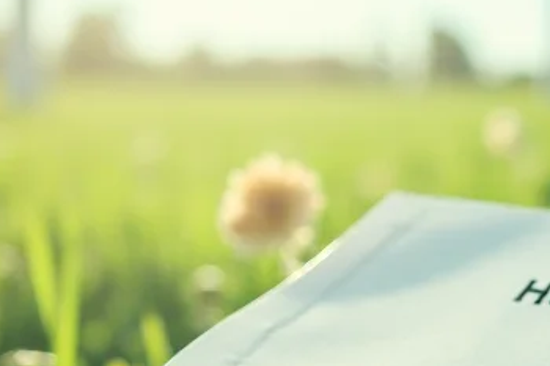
Going straight from the surface at (277, 187) to the white flower near (271, 206) covers 0.6 centimeters.
In the real scene, the surface at (252, 189) and the surface at (486, 310) are separated by 17.6 centimeters, point to point.
Between the surface at (486, 310) and the white flower near (271, 206), the one closer to the camera is the surface at (486, 310).
In this image, the depth of the surface at (461, 237) is roughly 39.7 centimeters.
